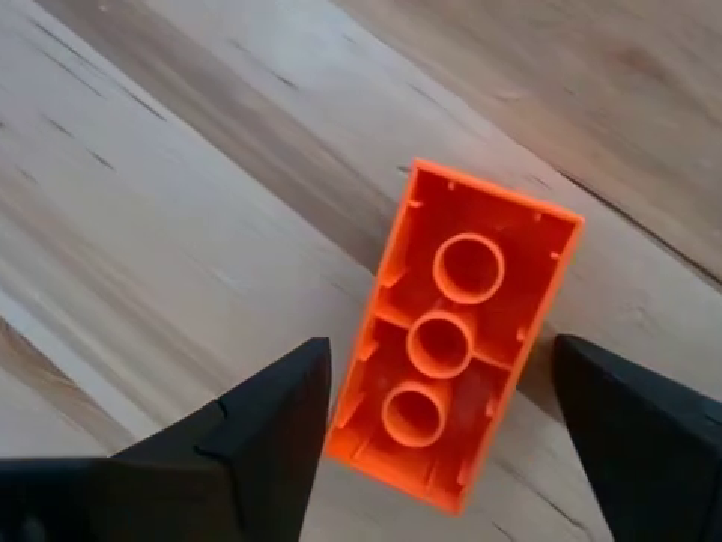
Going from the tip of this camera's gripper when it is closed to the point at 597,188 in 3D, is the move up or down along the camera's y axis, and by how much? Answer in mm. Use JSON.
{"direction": "up", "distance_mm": 36}

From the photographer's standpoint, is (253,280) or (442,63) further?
(253,280)

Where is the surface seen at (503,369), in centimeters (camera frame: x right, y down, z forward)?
(2.6, 1.8, 8.7)

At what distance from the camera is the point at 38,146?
145 millimetres

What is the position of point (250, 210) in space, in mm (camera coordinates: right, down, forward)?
(-27, -15, 126)

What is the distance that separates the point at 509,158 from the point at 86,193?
0.115 m

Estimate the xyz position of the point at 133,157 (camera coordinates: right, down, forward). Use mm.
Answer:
(-60, -30, 135)

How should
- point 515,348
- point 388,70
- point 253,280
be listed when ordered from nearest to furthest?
point 515,348 → point 388,70 → point 253,280

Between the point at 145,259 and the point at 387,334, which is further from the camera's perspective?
the point at 145,259

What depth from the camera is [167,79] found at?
0.127m

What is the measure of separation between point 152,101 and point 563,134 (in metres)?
0.102

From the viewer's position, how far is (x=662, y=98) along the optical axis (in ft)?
0.297

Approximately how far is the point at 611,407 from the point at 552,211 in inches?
1.36

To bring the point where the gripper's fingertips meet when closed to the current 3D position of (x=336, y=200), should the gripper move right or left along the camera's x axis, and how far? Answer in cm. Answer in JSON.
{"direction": "left", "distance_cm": 2.6}

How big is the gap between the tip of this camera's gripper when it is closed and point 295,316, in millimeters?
42

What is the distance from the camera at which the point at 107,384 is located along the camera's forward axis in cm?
15.1

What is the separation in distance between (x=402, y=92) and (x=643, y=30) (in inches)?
1.95

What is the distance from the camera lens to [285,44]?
115 millimetres

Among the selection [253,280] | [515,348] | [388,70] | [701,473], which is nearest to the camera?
[701,473]

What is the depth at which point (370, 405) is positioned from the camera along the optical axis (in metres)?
0.098

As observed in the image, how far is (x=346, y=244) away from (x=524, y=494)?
0.073m

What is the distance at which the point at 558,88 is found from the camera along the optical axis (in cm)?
9.7

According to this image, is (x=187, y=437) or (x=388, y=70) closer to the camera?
(x=187, y=437)

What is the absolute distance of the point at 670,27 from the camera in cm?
8.8

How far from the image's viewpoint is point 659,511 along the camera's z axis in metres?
0.067

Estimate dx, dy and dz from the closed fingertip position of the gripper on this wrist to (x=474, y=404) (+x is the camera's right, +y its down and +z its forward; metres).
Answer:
(0.002, 0.007, -0.014)

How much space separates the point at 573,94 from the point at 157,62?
3.99 inches
